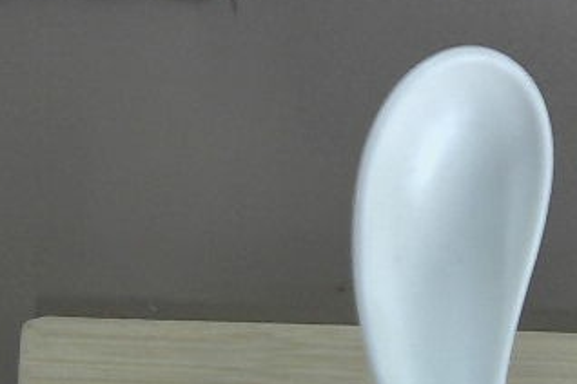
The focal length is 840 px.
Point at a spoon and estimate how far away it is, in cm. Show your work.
Pixel: (452, 198)
Endpoints: (355, 277), (521, 303)
Apparent size = sqrt((521 - 355)^2 + (303 - 277)^2) = 168 px
True size: about 3.0 cm
Distance = focal length * true size / apparent size = 840 * 3.0 / 168 = 15.0 cm
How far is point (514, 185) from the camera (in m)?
0.157
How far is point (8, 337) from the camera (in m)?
0.337
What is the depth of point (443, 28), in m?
0.327
